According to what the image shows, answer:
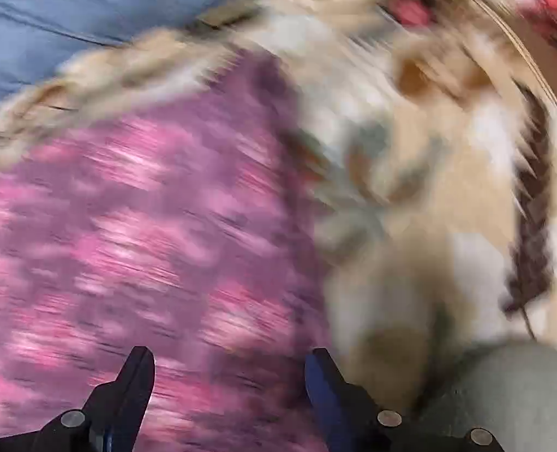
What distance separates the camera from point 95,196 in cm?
22.0

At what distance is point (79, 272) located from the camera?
0.20m

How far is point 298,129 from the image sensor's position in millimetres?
236

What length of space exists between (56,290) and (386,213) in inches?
9.20

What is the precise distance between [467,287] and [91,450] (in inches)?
8.04

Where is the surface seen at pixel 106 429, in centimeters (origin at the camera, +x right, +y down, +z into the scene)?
(-4.0, 4.8, 6.2)

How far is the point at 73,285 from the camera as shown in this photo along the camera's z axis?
0.650ft

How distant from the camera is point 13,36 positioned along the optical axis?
35.5cm

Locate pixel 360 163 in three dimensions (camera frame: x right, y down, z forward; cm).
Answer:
(5.8, -4.4, 23.1)

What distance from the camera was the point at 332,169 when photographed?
0.23 meters

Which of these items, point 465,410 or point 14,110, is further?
point 14,110

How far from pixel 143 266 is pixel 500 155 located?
271 mm

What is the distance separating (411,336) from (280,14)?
1.284 feet

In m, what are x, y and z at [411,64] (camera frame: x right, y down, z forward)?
(0.132, -0.156, 0.279)

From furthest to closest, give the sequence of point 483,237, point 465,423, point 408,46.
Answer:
point 408,46 > point 483,237 > point 465,423

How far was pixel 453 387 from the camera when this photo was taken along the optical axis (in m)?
0.15

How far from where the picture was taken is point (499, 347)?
16.3 cm

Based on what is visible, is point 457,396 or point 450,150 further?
point 450,150

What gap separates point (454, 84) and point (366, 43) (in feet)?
0.31

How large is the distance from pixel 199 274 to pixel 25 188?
0.18 metres

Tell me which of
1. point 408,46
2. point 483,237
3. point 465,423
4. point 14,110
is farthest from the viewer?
point 14,110

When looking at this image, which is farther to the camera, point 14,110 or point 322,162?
point 14,110

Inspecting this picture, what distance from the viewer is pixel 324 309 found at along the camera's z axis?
0.19 m
